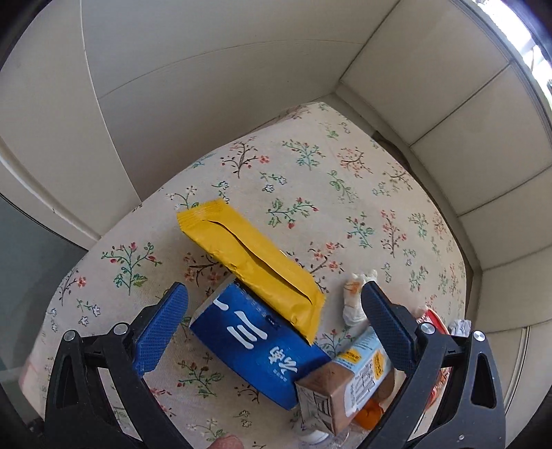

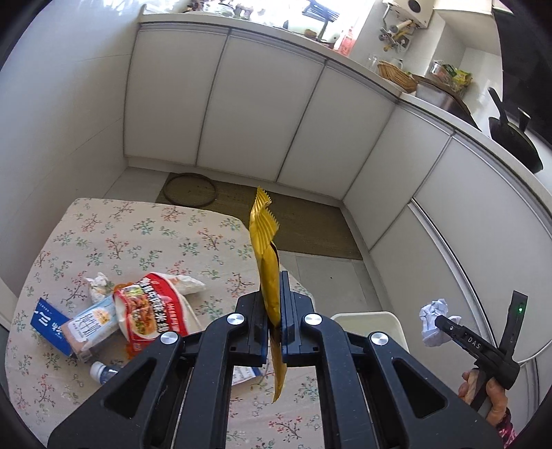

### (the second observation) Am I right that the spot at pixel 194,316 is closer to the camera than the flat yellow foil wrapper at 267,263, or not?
nope

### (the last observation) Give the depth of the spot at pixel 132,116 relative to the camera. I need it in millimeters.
697 millimeters

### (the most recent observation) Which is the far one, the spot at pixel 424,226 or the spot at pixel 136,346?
the spot at pixel 424,226

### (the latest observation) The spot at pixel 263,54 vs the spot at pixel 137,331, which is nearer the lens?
the spot at pixel 137,331

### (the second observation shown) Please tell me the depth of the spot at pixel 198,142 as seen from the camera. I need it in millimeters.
854 millimeters

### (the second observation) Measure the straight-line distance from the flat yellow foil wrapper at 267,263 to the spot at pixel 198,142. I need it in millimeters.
932 millimeters

